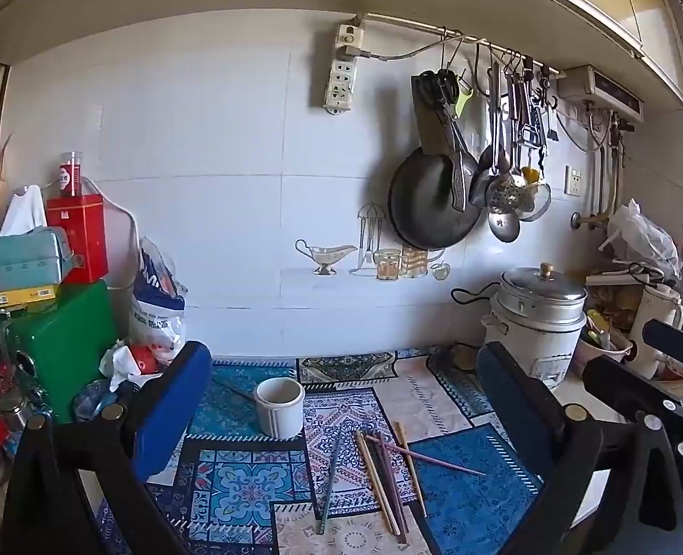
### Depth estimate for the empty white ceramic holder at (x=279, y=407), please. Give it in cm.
I'd estimate 51.8 cm.

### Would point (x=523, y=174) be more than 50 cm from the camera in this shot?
Yep

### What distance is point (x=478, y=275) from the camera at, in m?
Approximately 0.791 m.

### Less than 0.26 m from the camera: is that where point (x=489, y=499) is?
Nope

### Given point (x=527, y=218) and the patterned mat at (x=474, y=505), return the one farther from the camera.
It's point (x=527, y=218).

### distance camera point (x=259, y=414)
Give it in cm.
Around 54.4 cm.

